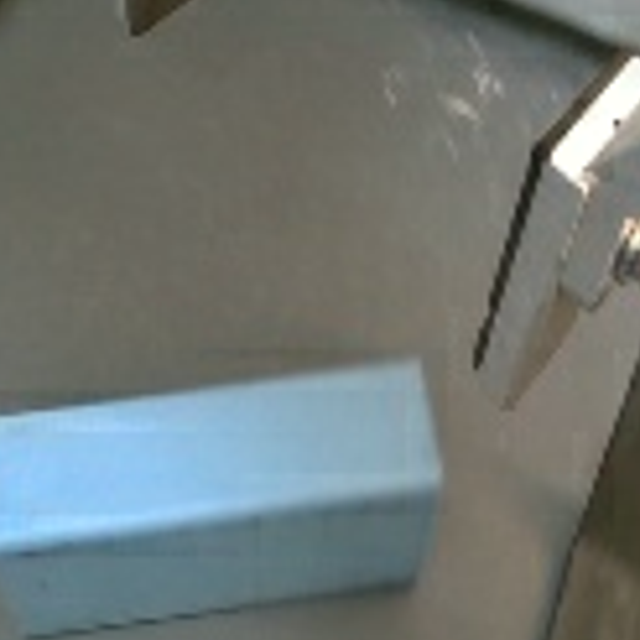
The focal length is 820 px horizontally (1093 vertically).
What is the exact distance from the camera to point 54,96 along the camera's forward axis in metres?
0.289

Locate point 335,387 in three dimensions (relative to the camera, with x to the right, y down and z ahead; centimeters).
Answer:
(0.3, 1.2, 18.8)

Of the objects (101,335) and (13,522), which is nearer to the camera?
(13,522)

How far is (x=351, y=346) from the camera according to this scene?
24.4 cm

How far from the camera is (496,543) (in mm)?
216

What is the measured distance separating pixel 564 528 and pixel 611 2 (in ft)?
0.508

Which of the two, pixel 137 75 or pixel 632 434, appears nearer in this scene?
pixel 632 434

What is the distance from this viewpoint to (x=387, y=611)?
0.206 metres

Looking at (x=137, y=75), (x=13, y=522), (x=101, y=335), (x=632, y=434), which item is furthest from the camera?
(x=137, y=75)

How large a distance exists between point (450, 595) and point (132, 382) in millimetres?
99

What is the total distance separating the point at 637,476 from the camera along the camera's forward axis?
204mm

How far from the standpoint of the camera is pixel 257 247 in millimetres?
260

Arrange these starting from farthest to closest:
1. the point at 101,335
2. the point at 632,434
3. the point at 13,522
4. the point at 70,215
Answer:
the point at 70,215 > the point at 101,335 > the point at 632,434 > the point at 13,522

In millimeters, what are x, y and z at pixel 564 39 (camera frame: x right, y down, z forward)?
(91, -79, 310)

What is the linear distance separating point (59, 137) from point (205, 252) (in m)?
0.067

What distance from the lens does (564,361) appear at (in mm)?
244

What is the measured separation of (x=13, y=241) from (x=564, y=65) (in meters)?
0.203

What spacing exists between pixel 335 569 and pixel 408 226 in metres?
0.101

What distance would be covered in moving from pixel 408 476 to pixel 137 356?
0.096 meters

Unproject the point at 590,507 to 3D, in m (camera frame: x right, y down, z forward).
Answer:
(0.067, 0.035, 0.209)

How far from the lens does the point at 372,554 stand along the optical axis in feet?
0.640

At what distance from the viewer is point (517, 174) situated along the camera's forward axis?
28.0 centimetres

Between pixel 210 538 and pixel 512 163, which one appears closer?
pixel 210 538
